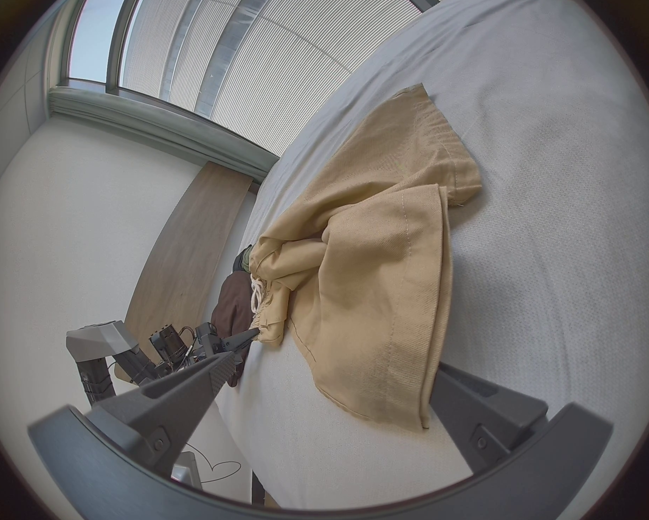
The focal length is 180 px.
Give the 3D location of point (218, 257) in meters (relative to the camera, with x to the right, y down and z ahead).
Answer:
(-0.629, -0.015, 0.981)

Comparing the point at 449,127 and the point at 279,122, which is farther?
the point at 279,122

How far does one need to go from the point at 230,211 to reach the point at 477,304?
1314 millimetres

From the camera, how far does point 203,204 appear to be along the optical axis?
103.3cm

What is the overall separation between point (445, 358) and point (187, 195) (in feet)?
4.622

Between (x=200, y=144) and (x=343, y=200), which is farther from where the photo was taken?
(x=200, y=144)

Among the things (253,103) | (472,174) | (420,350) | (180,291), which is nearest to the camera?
(420,350)

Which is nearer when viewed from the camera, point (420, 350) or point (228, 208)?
point (420, 350)

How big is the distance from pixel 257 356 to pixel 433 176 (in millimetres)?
414

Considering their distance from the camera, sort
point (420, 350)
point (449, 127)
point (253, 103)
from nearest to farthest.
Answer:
point (420, 350) < point (449, 127) < point (253, 103)

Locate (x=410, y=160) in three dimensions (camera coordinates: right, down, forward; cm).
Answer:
(8.8, -10.0, 16.2)

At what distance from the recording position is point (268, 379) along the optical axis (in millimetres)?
275

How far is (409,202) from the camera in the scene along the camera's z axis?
0.308 ft

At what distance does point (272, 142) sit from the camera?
116.7 centimetres

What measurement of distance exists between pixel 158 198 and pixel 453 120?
4.805ft

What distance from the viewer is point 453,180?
113mm

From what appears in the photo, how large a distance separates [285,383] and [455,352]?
0.763 feet

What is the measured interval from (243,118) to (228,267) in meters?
1.022

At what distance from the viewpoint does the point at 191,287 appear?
833 millimetres

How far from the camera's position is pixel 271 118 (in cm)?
101.7

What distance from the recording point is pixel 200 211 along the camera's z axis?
1.005 metres

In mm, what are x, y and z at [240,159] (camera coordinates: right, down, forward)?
(-603, -730, 1142)

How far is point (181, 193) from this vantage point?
3.332 ft
